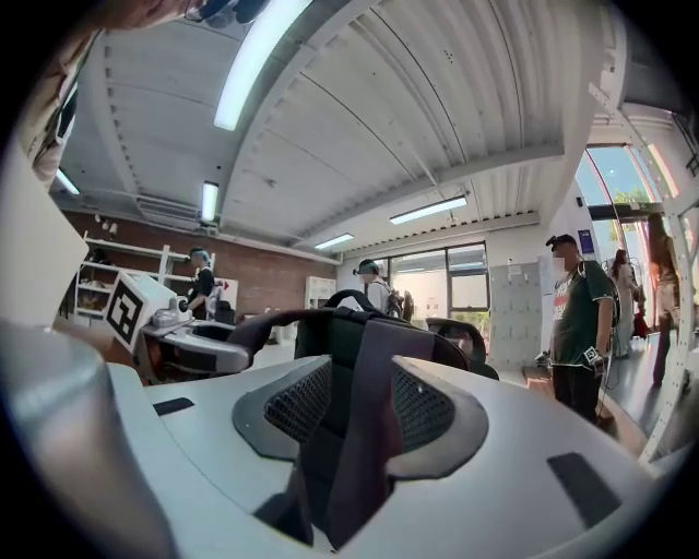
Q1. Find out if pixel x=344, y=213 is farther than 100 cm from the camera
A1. Yes.

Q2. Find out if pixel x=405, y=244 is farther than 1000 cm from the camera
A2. No.

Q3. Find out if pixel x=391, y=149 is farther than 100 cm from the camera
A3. Yes.

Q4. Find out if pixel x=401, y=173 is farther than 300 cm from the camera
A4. No.

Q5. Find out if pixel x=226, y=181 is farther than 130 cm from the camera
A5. Yes.

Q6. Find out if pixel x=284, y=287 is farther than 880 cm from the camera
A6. No.

